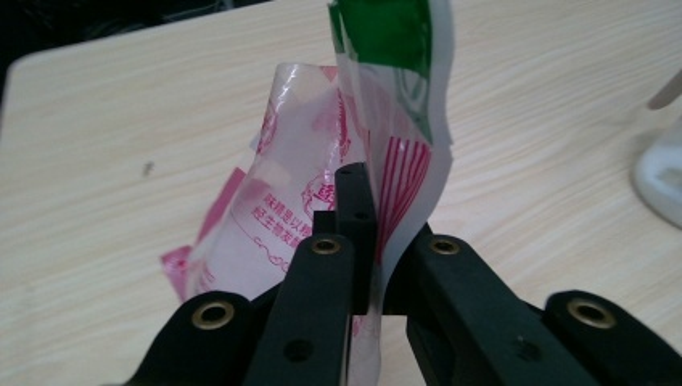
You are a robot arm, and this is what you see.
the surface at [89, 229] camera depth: 237 millimetres
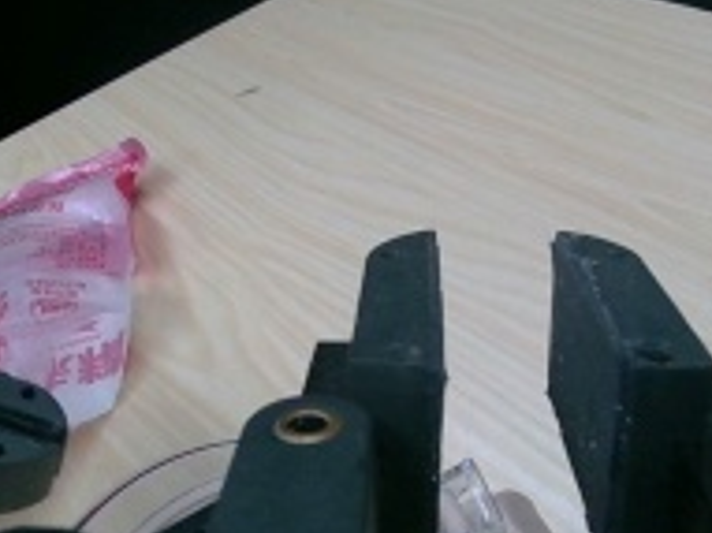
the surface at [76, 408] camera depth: 352 millimetres
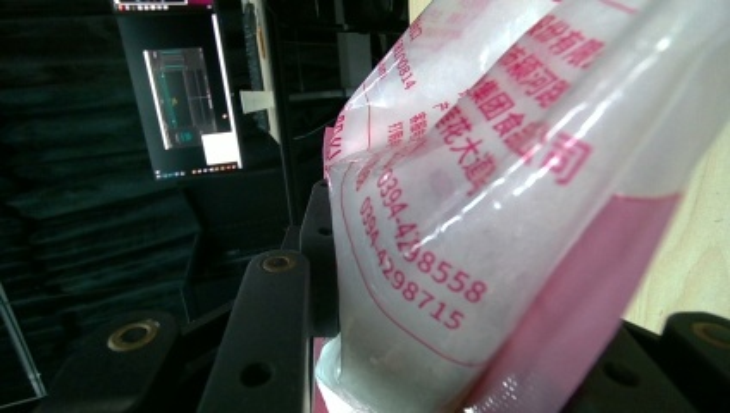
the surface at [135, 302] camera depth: 2174 millimetres
